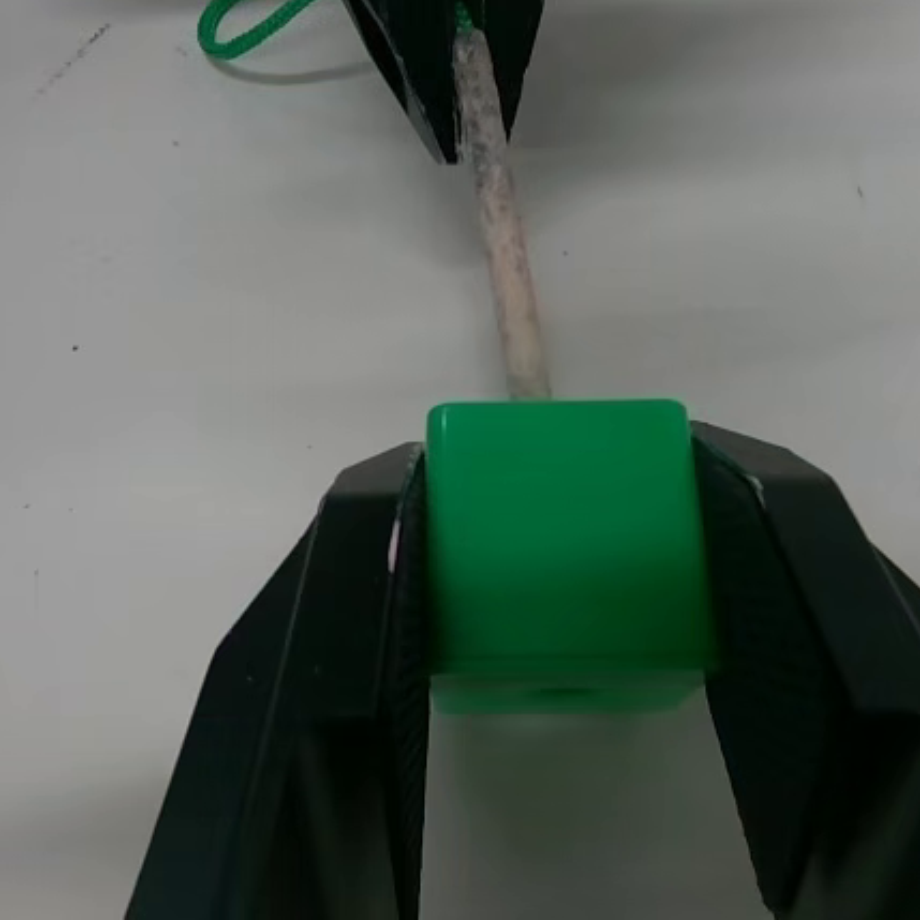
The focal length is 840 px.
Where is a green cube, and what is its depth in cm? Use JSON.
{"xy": [562, 545], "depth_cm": 7.9}
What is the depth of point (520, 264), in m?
0.107
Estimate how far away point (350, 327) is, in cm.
12.2
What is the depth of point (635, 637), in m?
0.076
